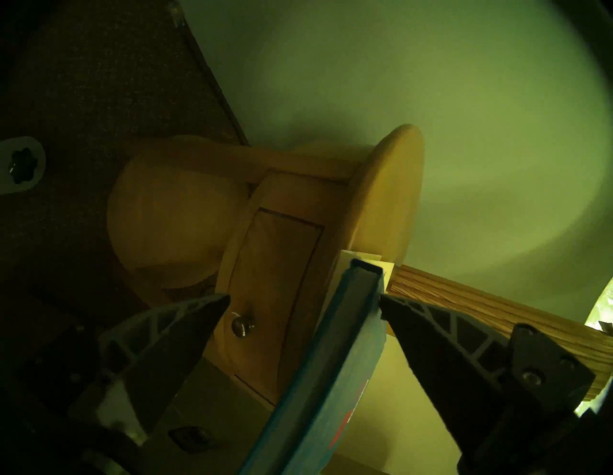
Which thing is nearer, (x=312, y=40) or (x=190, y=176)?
(x=312, y=40)

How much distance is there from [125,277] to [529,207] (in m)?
0.948

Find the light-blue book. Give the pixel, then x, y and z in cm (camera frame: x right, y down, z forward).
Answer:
[345, 351], at (1.6, 4.7, 9.1)

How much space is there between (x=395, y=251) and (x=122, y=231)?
0.560 meters

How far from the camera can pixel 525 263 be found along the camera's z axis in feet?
1.952

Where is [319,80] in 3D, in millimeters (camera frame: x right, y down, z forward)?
(35, -361, 510)

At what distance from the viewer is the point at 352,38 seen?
1.303ft

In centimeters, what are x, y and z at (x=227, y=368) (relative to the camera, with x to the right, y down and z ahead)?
(-10.9, 18.6, 31.0)

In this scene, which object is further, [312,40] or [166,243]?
[166,243]

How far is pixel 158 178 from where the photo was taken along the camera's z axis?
513 mm

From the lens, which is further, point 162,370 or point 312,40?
point 312,40

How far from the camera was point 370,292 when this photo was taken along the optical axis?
108 millimetres

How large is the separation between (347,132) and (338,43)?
212mm

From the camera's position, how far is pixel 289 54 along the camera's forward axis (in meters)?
0.488

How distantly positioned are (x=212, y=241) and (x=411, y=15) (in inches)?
28.30

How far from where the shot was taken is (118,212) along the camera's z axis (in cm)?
45.5

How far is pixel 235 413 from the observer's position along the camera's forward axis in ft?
1.646

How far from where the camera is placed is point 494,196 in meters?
0.499
